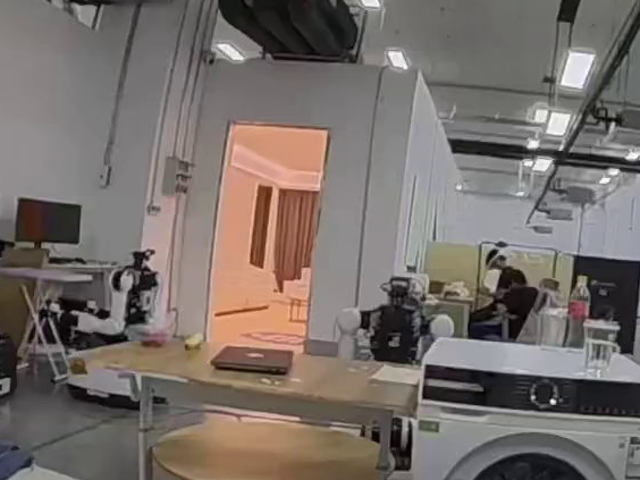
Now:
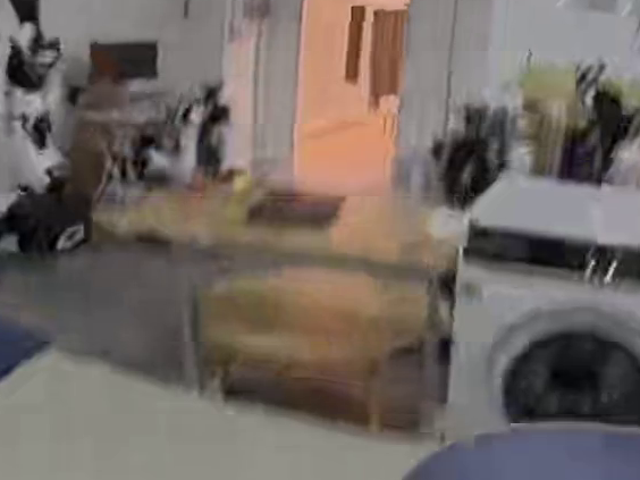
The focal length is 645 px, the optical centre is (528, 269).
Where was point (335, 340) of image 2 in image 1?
out of view
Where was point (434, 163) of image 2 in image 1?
[361, 332]
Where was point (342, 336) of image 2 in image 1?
[296, 479]
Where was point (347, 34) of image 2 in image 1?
[254, 218]
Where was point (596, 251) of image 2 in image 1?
[540, 383]
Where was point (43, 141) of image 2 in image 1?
out of view
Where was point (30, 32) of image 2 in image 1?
out of view
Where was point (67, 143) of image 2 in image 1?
out of view
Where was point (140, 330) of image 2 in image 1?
out of view
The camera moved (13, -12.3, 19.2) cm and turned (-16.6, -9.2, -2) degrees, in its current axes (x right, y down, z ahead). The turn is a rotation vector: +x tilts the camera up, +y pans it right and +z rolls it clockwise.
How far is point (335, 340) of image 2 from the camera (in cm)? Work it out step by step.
Match in image 1: out of view, so can't triangulate
Estimated depth ≈ 168.9 cm
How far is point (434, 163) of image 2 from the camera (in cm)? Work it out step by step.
Match in image 1: (361, 332)
Lens distortion: small
Without the rotation = (361, 332) rotated by (16.6, 9.2, 2) degrees = (468, 140)
Shift in x = 468 − 434 = 34 px
Pixels from centre = 468 − 528 = -60 px
Depth = (focal length × move right − pixels from centre × move ahead) ÷ shift = (645 × 13 − (-60) × 19.2) ÷ 34 = (8385 − (-1152)) ÷ 34 = 9537 ÷ 34 = 280.5 cm
